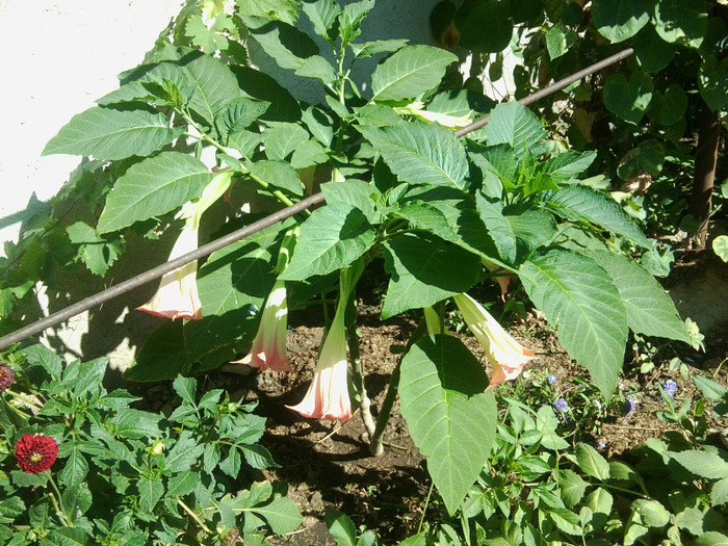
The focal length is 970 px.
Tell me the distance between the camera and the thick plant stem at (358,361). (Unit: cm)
193
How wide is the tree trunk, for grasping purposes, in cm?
5
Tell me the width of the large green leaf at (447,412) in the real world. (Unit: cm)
15
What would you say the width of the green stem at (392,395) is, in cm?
2
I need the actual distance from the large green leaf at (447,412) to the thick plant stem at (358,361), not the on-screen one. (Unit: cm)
38
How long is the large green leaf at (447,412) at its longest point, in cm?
29
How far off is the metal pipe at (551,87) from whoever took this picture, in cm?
182
